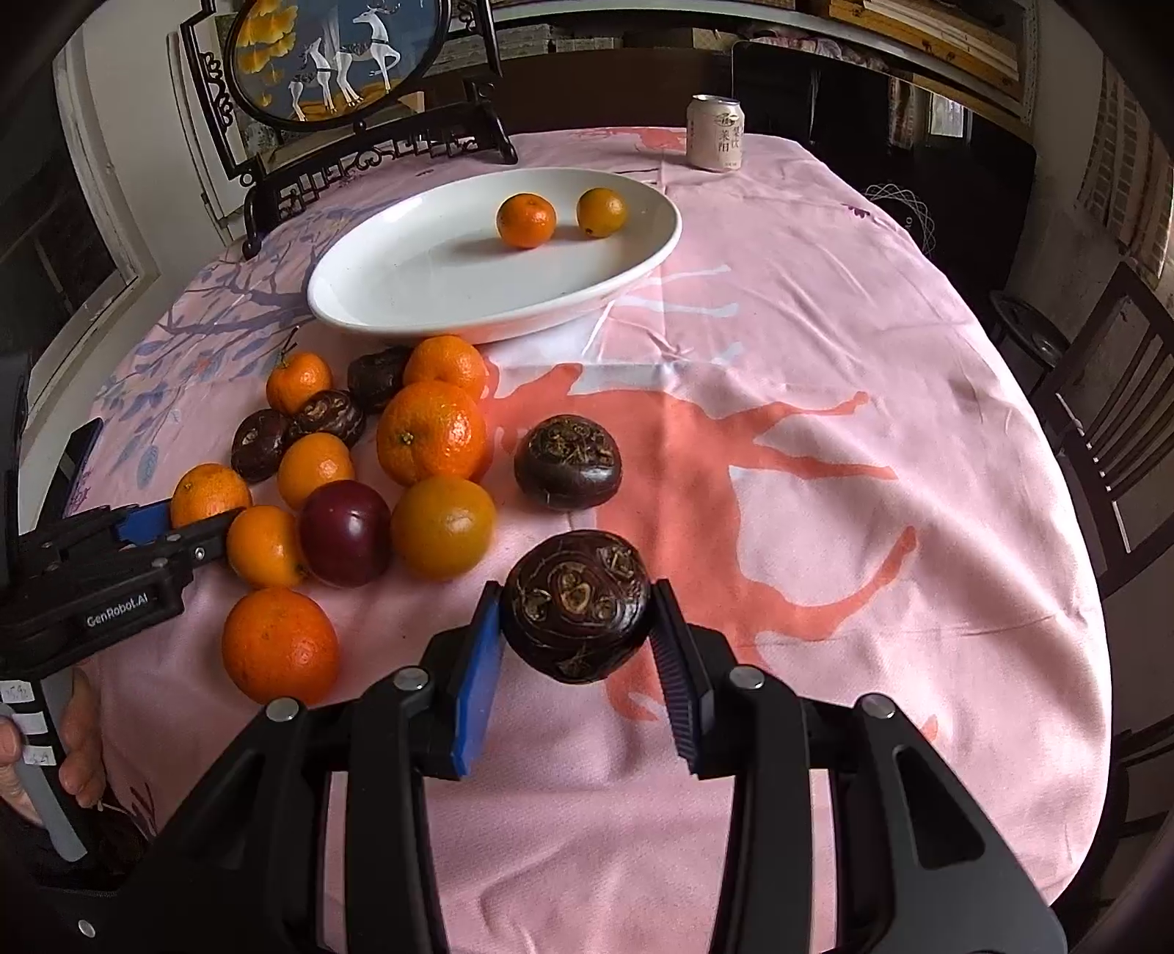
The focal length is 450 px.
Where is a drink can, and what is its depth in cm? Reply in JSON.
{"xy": [715, 117], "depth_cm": 35.2}
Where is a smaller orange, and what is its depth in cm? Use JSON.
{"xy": [315, 459], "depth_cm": 16.5}
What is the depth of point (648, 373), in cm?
20.6
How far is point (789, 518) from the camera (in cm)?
16.0
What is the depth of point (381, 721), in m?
0.063
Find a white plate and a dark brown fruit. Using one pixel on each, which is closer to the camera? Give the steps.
White plate: at (425, 266), depth ≈ 29.3 cm
Dark brown fruit: at (577, 597), depth ≈ 10.9 cm
Depths: 10.9 < 29.3
Closer: dark brown fruit
